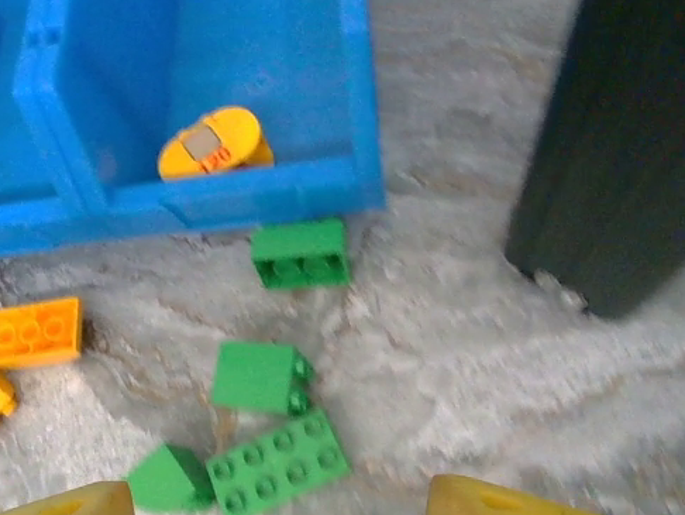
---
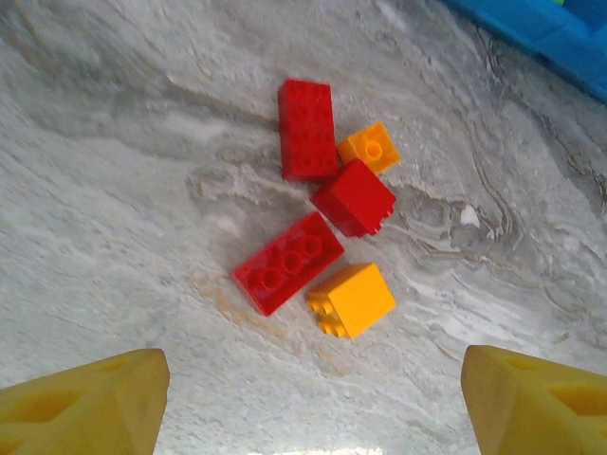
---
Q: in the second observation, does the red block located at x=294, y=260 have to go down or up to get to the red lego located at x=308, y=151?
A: Up
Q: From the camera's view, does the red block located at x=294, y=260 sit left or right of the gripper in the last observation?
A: Left
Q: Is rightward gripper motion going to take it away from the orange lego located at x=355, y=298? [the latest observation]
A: Nope
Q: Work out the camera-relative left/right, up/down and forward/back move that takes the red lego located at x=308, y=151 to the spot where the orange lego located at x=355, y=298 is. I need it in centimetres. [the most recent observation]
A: 2.8 centimetres to the right; 9.1 centimetres down; 1.3 centimetres back
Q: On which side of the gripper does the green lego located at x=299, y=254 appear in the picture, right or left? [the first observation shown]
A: Right
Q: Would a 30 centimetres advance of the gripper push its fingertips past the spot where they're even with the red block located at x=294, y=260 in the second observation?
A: Yep
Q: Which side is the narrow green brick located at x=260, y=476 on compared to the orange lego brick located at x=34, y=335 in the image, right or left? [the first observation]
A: Right
